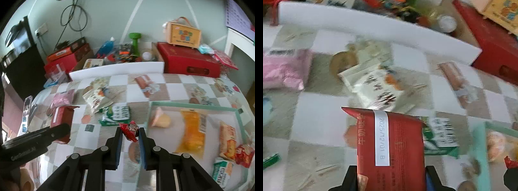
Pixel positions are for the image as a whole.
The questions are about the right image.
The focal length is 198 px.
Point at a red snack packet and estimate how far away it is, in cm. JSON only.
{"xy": [390, 157], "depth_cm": 11.2}
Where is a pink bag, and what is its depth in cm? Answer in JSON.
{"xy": [272, 70], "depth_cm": 18.8}
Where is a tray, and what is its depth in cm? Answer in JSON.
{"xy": [480, 157], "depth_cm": 24.5}
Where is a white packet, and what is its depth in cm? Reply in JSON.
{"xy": [378, 90], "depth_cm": 24.0}
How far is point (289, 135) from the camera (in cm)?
19.3
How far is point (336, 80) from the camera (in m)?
0.248
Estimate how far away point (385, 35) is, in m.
0.333
